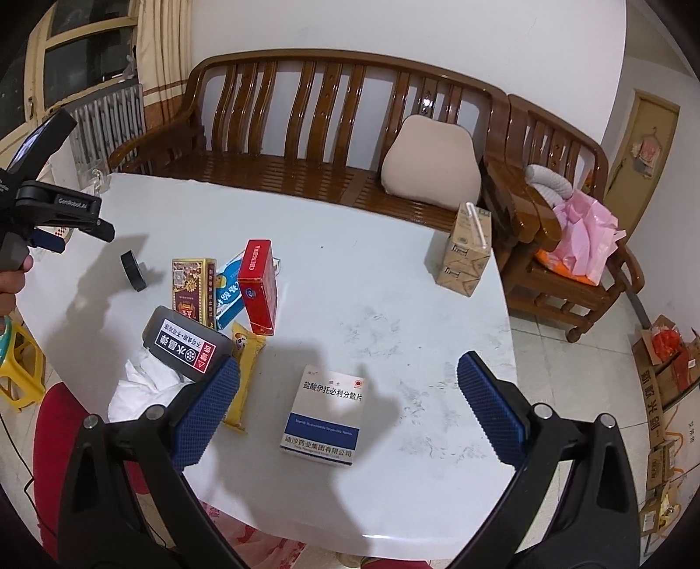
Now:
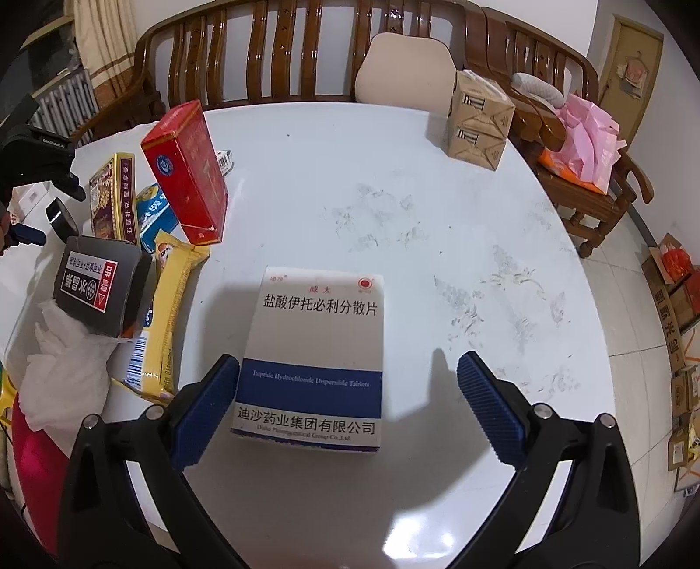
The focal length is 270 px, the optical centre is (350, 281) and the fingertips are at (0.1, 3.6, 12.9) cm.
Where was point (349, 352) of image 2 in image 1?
[344, 417]
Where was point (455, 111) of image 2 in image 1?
[446, 253]
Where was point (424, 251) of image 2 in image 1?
[398, 362]
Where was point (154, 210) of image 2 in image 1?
[226, 300]
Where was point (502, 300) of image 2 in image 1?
[440, 398]
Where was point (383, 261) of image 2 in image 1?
[372, 367]
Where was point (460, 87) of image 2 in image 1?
[454, 234]
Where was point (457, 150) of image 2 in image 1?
[443, 280]
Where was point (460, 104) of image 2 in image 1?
[450, 251]
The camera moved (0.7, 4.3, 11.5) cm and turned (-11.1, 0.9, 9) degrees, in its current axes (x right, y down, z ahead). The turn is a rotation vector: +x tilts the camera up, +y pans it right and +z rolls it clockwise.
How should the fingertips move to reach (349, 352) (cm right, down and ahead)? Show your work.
Match in image 1: (344, 417)
Lens distortion: small
With the camera's turn undone = (344, 417) rotated by (11.1, -0.9, -9) degrees = (356, 356)
Parallax in x = 356 - 349 = 7 px, too small to triangulate
Depth: about 10.8 cm
Right of the camera = (x - centre x) * depth / focal length = (349 - 350) * 10.8 / 270 = 0.0 cm
Down from the camera = (y - centre y) * depth / focal length = (352 - 281) * 10.8 / 270 = 2.8 cm
Offset = (right, down, depth) - fingertips = (0.0, 2.8, 10.8) - (0.1, 3.6, 12.9) = (-0.1, -0.8, -2.1) cm
Between the fingers? maybe
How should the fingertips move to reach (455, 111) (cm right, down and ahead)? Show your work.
Match in image 1: (446, 253)
Lens distortion: too large to triangulate
Depth: about 21.1 cm
Right of the camera: about 10.3 cm
Down from the camera: about -16.5 cm
Offset = (right, down, depth) - fingertips = (10.3, -16.5, 21.1) - (0.1, 3.6, 12.9) = (10.2, -20.1, 8.2) cm
Between the fingers? no
